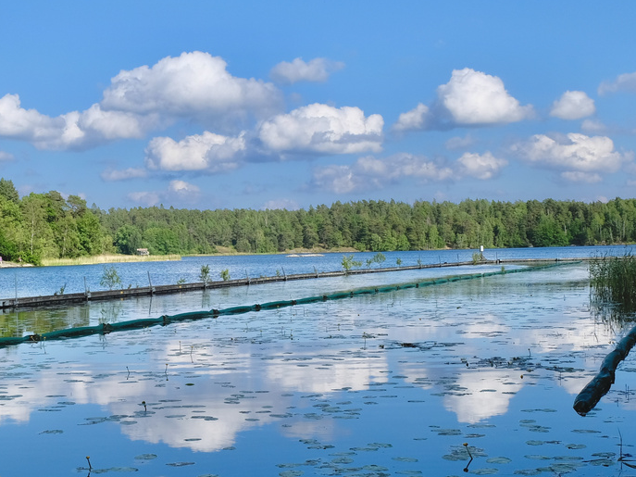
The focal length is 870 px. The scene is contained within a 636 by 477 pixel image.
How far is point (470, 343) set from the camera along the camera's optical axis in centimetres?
1653

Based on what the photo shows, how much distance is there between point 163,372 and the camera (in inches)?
489

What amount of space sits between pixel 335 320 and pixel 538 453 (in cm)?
1549

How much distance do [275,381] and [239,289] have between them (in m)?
29.1

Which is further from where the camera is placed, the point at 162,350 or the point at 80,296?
the point at 80,296

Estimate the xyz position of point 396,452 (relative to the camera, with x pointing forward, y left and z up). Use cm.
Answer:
(738, -64, -180)

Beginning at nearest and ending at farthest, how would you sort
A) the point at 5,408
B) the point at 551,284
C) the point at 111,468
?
the point at 111,468 → the point at 5,408 → the point at 551,284

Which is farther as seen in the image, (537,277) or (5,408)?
(537,277)

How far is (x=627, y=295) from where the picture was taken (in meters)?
26.4

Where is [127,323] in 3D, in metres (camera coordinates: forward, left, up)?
(19.97, 4.47, -2.00)

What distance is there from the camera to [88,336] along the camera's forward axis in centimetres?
1844

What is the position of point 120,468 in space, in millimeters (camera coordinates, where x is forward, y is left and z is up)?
(6760, 1578, -1853)

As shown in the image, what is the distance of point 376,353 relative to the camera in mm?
14773

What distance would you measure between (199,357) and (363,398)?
484 centimetres

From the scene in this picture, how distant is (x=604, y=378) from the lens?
1078 centimetres

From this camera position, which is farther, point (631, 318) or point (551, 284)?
point (551, 284)

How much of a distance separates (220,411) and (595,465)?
3.86m

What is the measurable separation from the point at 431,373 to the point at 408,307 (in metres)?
15.5

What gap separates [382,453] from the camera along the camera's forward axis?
24.1 feet

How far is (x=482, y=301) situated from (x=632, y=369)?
17838mm

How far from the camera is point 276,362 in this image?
13651mm

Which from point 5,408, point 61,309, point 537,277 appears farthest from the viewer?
point 537,277

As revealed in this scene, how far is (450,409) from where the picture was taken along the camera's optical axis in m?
9.40
